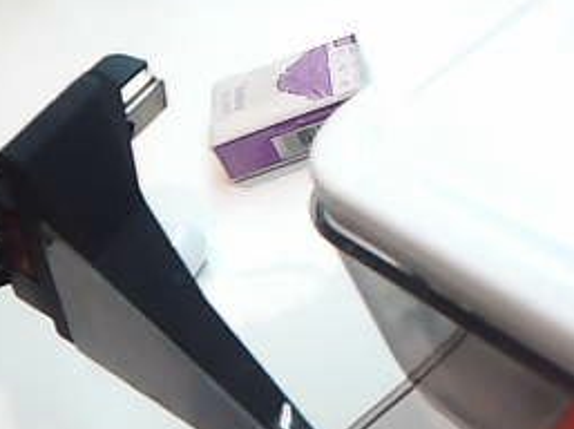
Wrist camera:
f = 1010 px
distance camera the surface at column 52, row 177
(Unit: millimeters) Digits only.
180
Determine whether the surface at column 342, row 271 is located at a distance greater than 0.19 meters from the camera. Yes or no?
Yes.
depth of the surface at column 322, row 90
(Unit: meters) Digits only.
0.447
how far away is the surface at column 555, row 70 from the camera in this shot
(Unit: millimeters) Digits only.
170
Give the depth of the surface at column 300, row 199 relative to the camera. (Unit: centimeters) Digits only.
44.2
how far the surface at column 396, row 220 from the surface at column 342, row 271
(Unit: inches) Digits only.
9.5
